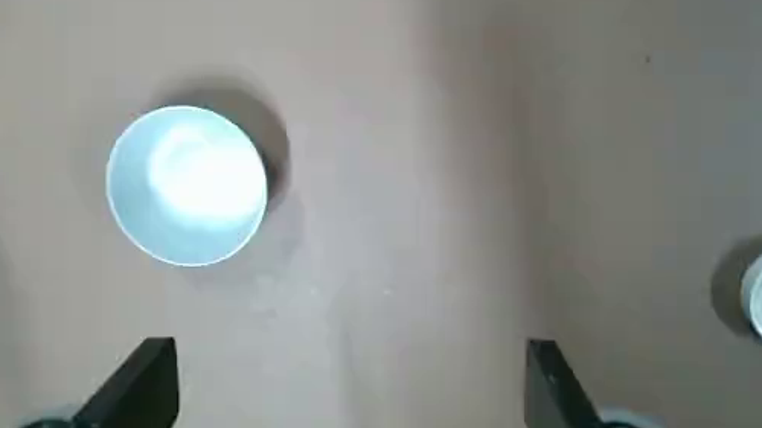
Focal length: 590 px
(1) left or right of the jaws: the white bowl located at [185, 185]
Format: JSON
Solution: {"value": "left"}
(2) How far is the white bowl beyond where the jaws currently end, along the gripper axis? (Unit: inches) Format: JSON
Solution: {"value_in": 12.3}
